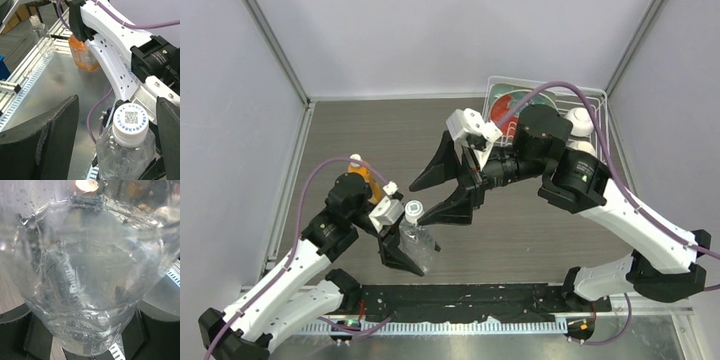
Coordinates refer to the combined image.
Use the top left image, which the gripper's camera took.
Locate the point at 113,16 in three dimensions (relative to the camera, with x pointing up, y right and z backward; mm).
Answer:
(143, 46, -387)

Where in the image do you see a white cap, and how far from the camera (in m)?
(130, 120), 0.166 m

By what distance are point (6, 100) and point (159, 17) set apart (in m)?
0.639

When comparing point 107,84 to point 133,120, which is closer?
point 133,120

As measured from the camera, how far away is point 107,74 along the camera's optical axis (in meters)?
0.535

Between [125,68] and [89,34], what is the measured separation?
0.417 feet

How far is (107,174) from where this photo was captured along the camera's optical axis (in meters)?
0.239

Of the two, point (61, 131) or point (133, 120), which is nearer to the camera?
point (61, 131)

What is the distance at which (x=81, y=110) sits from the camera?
73.0cm

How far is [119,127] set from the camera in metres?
0.165

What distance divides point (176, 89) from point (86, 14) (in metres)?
0.252

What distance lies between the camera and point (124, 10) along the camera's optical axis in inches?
27.51

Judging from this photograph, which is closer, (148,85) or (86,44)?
(148,85)

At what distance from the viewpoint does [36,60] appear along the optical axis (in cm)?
92.6

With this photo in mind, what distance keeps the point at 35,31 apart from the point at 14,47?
1.562 m

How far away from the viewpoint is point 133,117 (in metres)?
0.166

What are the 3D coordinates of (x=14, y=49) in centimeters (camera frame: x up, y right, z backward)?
(42.7, -78.1, -224.4)

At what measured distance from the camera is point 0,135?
0.272 ft
